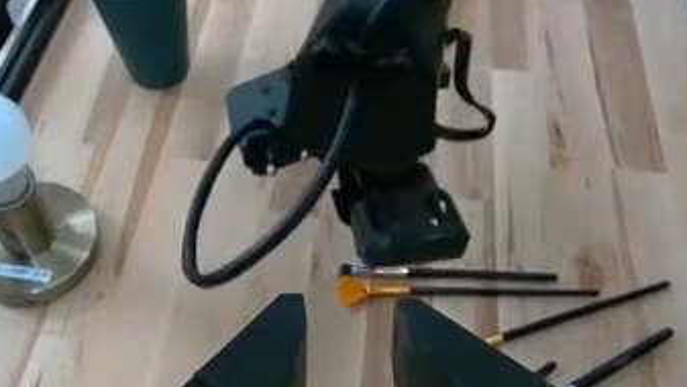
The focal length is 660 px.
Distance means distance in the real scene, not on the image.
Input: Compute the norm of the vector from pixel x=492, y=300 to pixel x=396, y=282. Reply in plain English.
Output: About 2.6 inches apart.
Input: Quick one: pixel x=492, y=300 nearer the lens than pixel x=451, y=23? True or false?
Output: True.
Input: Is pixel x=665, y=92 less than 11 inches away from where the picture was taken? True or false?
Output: False.
